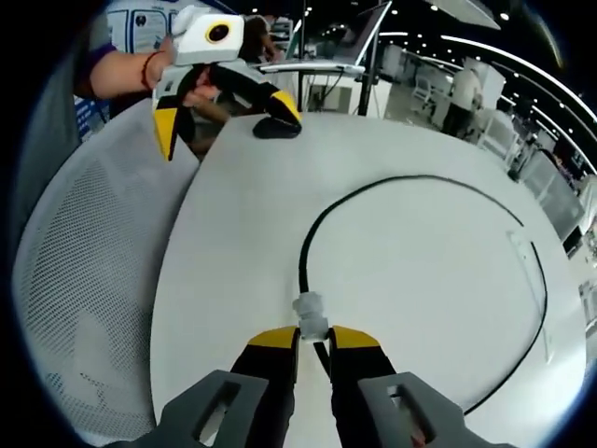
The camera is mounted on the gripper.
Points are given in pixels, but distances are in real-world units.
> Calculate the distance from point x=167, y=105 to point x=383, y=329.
28.1 centimeters
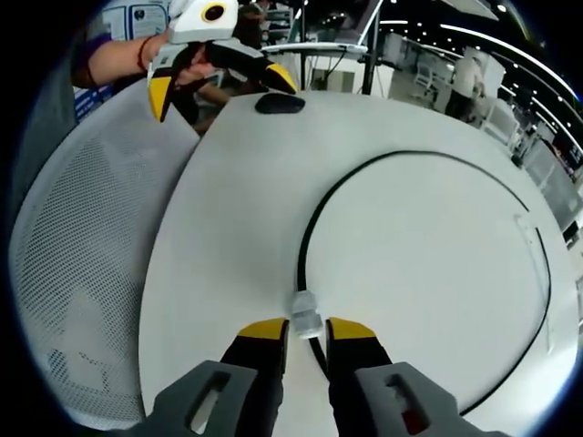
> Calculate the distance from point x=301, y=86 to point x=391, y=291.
157.6 centimeters
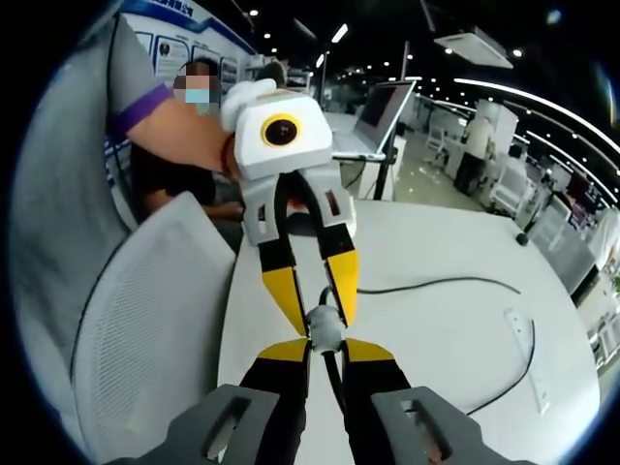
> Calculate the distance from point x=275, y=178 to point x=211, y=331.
26.1 centimeters
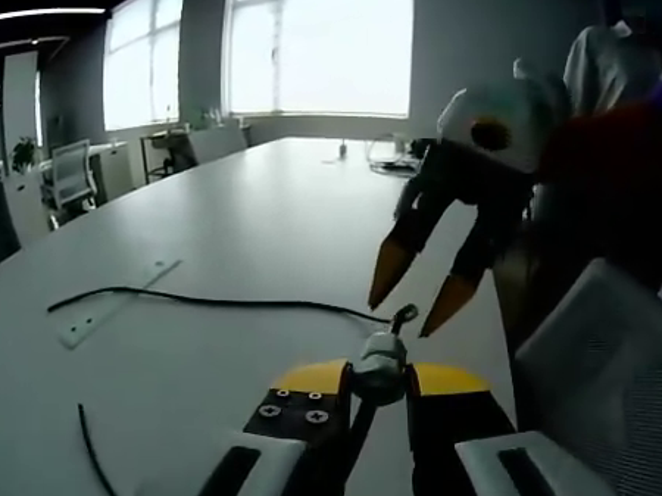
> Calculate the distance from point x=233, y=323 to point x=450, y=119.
37.1 centimeters
